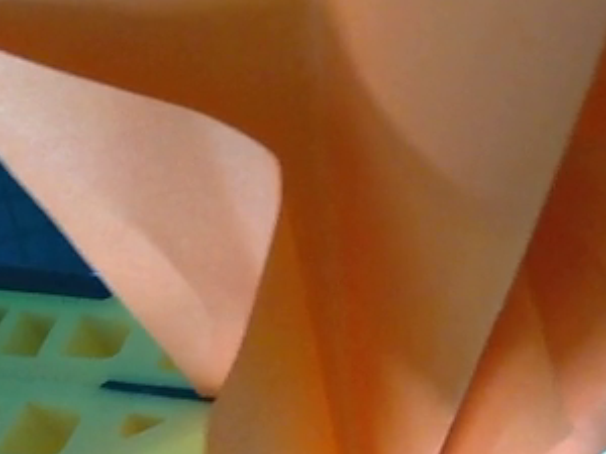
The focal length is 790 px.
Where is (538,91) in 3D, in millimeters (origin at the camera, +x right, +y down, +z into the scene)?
(18, -10, 60)

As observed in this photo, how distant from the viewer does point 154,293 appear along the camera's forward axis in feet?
0.329

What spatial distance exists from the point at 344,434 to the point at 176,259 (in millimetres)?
31

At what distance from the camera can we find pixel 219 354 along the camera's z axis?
0.349 ft

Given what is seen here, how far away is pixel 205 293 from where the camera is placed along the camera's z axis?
98 mm

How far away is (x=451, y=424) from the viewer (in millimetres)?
86

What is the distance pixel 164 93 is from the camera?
0.265 ft

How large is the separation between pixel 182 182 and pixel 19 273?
7.4 cm

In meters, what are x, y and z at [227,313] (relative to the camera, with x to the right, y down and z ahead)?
(-0.009, 0.011, 0.100)

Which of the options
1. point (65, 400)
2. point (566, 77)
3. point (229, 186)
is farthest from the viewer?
point (65, 400)

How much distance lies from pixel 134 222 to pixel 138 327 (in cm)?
4.5

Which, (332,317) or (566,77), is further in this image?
(332,317)

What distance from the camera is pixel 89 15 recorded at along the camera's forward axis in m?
0.078

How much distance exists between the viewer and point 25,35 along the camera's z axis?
0.078 meters

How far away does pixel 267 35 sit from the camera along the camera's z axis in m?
0.076

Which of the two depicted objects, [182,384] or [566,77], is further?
[182,384]

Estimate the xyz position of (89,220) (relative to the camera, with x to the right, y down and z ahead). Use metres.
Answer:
(-0.025, -0.001, 0.093)

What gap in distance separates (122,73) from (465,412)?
0.051 m

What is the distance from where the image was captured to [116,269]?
0.099 meters

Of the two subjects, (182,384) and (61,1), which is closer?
(61,1)

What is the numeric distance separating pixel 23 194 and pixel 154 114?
0.720m

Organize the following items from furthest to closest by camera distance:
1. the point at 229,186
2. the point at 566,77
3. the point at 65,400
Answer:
the point at 65,400 → the point at 229,186 → the point at 566,77
